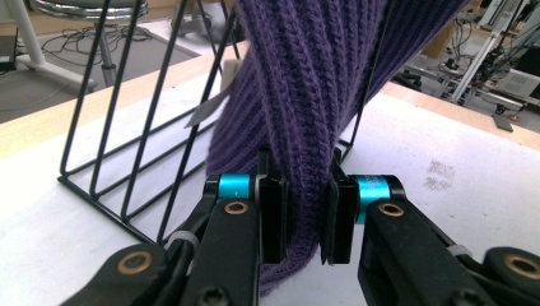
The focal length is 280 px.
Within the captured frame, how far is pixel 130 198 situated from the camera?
0.634 ft

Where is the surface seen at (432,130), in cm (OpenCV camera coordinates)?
(19.6, -2.7, 33.2)

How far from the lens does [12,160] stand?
0.21 m

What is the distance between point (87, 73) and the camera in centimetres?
17.7

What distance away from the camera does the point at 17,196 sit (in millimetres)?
182

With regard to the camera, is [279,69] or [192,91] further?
[192,91]

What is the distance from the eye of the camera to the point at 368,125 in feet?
1.05

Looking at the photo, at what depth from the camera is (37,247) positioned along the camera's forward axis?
15.8 cm

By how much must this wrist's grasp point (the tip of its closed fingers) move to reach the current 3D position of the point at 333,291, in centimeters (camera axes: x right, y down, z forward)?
(2.8, 7.5, 5.0)

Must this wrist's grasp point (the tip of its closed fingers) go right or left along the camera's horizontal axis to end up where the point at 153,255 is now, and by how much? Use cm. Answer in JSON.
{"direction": "left", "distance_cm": 3.4}

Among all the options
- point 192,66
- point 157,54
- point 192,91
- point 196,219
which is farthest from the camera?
point 157,54

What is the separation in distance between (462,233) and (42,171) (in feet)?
1.05

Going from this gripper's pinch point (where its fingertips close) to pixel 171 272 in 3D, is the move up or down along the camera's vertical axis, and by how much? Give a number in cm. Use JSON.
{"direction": "down", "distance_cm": 1.7}

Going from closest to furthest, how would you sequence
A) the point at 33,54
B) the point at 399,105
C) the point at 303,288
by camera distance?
the point at 303,288 → the point at 399,105 → the point at 33,54

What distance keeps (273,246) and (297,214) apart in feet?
0.04

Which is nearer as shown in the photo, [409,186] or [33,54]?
[409,186]

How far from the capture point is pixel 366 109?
0.35 meters

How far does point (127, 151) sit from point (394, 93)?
1.280ft

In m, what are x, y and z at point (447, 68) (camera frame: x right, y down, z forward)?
(1.617, -0.769, 2.500)

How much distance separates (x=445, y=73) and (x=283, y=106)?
8.945 ft

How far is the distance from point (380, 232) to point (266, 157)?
0.140ft

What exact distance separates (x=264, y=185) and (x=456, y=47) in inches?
144.00

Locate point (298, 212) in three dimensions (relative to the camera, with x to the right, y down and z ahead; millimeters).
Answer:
(9, 19, 88)

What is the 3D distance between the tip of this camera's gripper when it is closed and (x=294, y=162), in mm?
30

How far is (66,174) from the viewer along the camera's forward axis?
7.78 inches

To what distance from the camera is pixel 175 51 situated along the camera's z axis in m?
2.08

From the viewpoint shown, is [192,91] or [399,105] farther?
[399,105]
